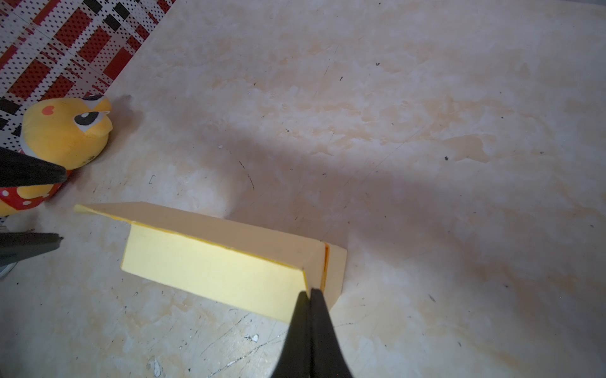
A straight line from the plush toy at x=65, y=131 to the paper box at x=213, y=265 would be thirty-four centimetres long.
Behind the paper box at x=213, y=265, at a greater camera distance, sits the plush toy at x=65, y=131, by sixteen centimetres.
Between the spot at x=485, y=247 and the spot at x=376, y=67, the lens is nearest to the spot at x=485, y=247.
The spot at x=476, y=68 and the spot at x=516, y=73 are four centimetres apart.
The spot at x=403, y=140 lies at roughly twenty-three centimetres from the camera.
